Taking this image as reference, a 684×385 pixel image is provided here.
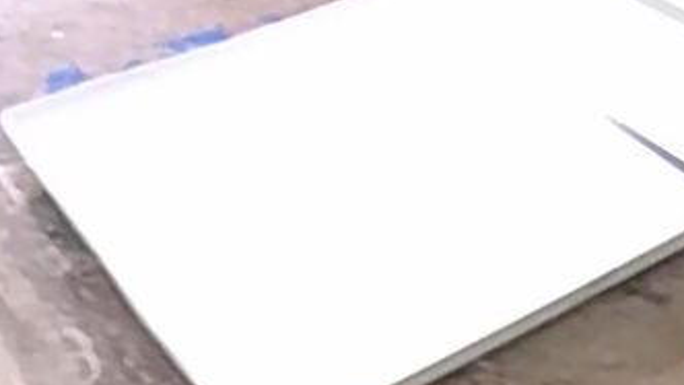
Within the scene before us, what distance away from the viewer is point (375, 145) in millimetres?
701

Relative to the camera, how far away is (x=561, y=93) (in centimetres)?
74.1

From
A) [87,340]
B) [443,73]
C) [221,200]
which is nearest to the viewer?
[87,340]

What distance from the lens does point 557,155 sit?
0.71 meters

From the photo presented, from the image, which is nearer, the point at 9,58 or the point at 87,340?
the point at 87,340

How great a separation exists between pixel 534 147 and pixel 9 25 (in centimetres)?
28.5

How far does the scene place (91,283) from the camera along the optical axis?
61.8cm

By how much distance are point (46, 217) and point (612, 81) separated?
1.009 ft

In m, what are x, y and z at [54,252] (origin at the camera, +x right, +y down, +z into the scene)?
(-0.131, 0.027, 0.628)

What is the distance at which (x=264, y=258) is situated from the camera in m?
0.64

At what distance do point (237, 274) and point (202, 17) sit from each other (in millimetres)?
187

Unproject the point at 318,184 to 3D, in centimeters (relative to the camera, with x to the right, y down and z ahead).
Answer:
(-1.2, -0.4, 68.0)

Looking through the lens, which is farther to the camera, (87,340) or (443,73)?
(443,73)

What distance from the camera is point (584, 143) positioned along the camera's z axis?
716mm

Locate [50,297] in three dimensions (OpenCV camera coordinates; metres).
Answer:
(-0.129, 0.047, 0.610)

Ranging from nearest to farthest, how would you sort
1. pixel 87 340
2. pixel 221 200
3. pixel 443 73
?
1. pixel 87 340
2. pixel 221 200
3. pixel 443 73

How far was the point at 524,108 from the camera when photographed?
731mm

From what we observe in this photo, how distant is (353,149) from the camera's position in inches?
27.45

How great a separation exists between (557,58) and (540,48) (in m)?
0.01

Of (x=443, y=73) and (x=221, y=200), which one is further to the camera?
(x=443, y=73)

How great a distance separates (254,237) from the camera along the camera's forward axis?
651mm

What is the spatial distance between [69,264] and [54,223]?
0.03m

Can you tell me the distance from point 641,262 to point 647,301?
0.062 ft
